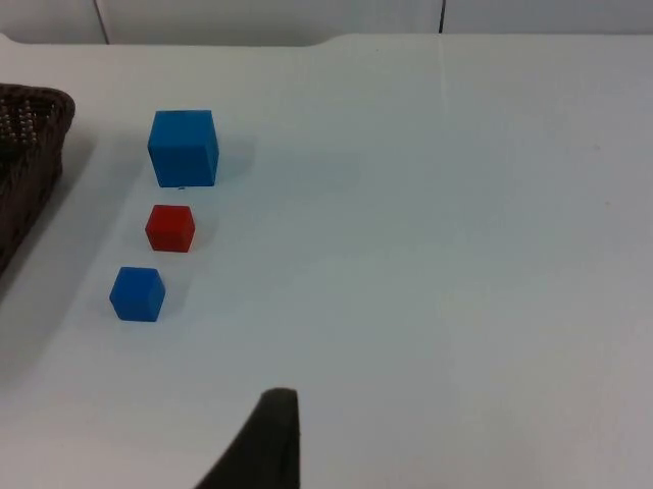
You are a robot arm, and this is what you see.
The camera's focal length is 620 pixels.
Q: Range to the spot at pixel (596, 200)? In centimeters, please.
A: 54.6 centimeters
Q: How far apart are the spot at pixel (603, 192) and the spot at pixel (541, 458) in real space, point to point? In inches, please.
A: 10.5 inches
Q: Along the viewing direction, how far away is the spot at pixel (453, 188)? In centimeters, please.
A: 55.9 centimeters
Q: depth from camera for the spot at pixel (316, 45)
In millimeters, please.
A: 719 millimeters
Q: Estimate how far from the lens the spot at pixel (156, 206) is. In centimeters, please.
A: 51.4 centimeters
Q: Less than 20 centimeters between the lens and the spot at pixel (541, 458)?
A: Nope
